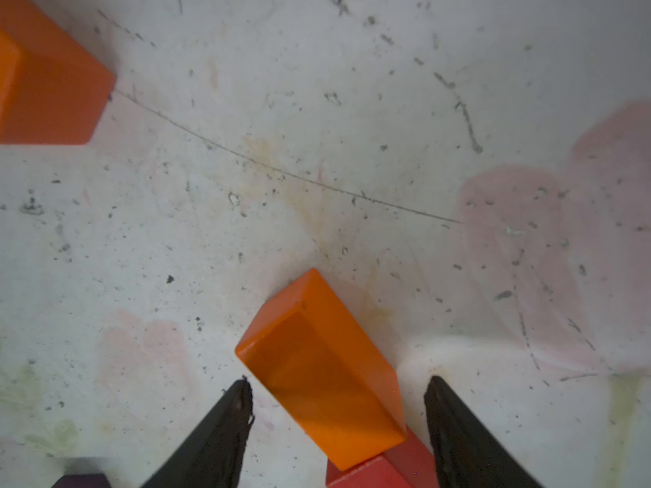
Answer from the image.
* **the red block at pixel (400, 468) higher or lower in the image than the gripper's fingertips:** Lower.
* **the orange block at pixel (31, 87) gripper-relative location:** Left: 8.7 centimetres, up: 8.9 centimetres, forward: 2.4 centimetres.
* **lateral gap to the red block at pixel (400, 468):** Right: 2.4 centimetres.
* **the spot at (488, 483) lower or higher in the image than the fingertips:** Lower.
